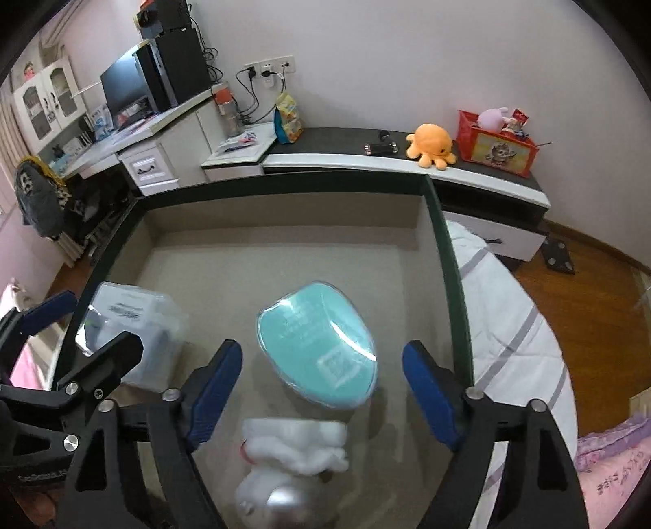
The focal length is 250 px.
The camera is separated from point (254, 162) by 89 cm.
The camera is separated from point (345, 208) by 20 cm.
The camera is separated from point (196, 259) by 22 cm.
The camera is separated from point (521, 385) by 12 cm.
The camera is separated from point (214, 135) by 96 cm.
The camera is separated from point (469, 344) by 9 cm.
